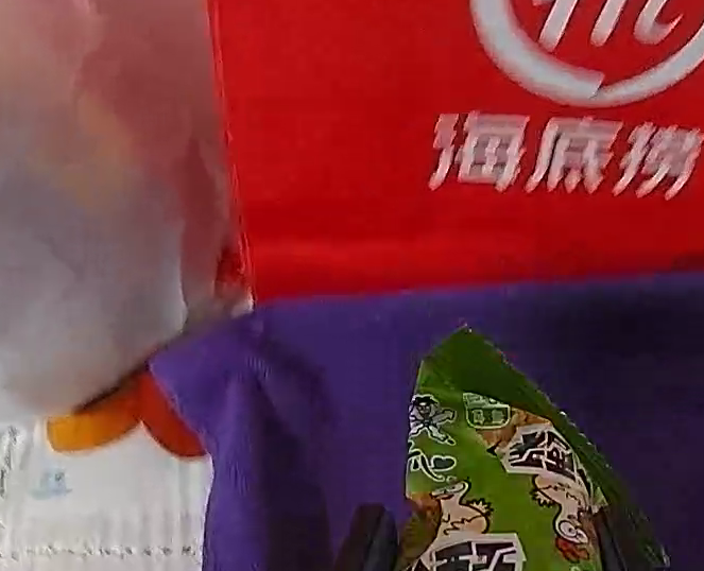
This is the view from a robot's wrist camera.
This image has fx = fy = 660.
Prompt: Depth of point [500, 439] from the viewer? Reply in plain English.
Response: Seen from the camera, point [500, 439] lies at a depth of 0.115 m.

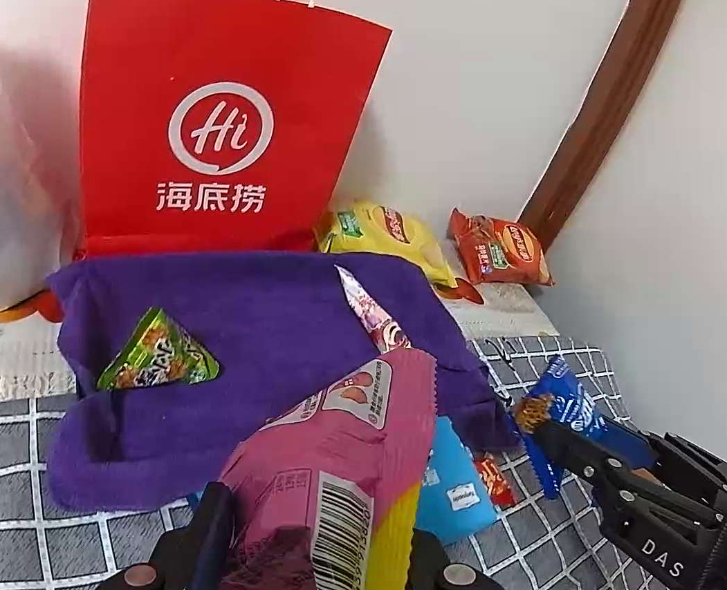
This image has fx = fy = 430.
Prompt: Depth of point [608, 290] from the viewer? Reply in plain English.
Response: Seen from the camera, point [608, 290] lies at a depth of 0.642 m.

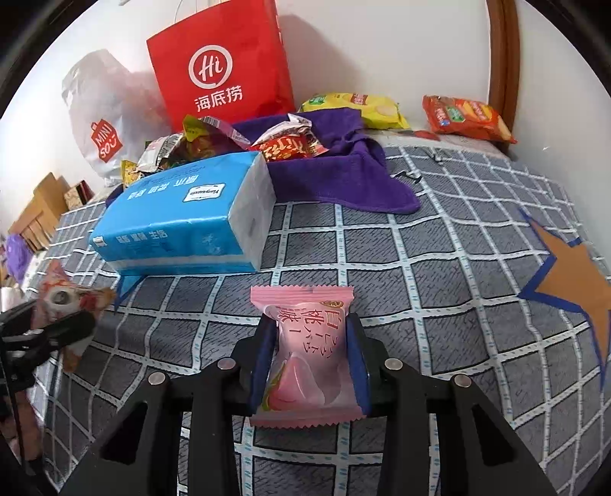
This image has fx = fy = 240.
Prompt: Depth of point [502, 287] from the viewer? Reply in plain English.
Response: Seen from the camera, point [502, 287] lies at a depth of 0.117 m.

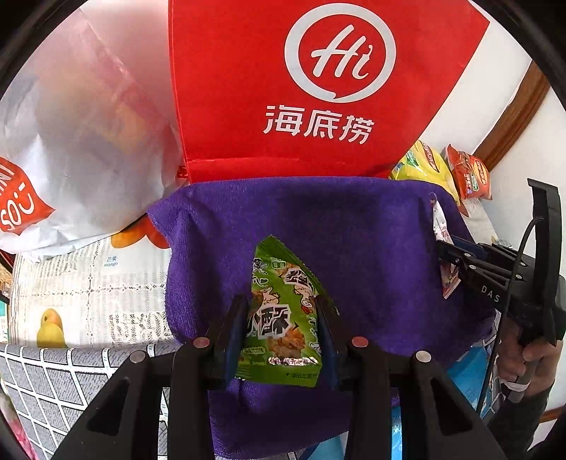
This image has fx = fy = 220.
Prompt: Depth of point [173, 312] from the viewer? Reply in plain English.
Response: Seen from the camera, point [173, 312] lies at a depth of 0.121 m.

